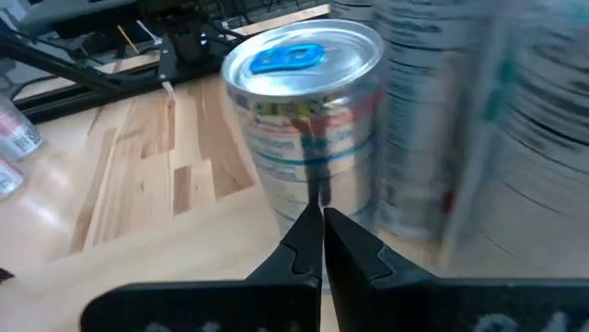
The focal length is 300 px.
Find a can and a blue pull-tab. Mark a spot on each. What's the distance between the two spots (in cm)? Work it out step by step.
Can: at (304, 75), depth ≈ 9.0 cm
Blue pull-tab: at (295, 56), depth ≈ 9.7 cm
Gap across the image ≈ 0.9 cm
Depth gap = 9.7 − 9.0 = 0.7 cm
Straight-line distance = √(gap across the image² + depth gap²) = √(0.9² + 0.7²) = 1.1 cm
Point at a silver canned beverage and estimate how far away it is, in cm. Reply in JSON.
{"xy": [11, 174], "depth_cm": 35.5}
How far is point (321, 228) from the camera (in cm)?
8.4
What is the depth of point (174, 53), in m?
0.535
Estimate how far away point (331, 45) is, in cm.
10.1
